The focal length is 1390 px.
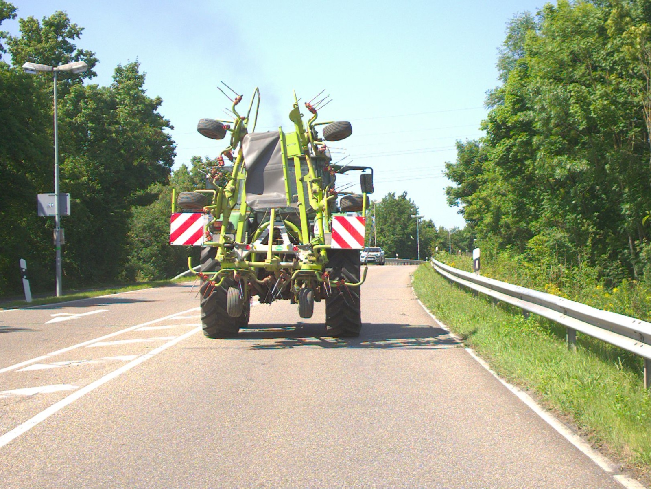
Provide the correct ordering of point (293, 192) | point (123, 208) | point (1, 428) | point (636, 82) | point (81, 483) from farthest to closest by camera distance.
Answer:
point (123, 208) > point (636, 82) > point (293, 192) > point (1, 428) > point (81, 483)

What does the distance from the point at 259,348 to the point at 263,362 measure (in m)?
1.87

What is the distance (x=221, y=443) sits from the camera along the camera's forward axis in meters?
10.0

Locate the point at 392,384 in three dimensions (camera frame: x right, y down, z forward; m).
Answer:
(0.67, 1.38, 13.95)

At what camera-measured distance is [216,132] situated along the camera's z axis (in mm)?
18679

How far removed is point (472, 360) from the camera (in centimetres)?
1650

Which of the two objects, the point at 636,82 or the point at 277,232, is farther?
the point at 636,82

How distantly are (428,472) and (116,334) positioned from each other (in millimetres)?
12500

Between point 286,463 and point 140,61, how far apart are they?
177ft

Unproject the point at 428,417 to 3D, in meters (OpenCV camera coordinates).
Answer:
(0.84, 1.40, 11.40)

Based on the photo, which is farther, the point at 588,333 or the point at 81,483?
the point at 588,333

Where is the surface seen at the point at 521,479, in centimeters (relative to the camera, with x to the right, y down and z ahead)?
(119, 141, 844)

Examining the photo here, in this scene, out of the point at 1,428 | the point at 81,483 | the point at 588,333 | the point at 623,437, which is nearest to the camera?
the point at 81,483

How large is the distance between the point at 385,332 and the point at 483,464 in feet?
40.6

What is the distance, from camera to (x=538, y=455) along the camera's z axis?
9280 millimetres

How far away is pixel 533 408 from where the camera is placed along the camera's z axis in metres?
11.9

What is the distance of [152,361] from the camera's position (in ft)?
53.8

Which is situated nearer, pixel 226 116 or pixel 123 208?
pixel 226 116

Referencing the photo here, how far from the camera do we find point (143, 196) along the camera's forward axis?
64716 millimetres

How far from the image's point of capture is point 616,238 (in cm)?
4237

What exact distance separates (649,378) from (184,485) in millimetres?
5496

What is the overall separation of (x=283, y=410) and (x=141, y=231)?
5433 centimetres

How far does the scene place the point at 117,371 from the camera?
15.3 metres
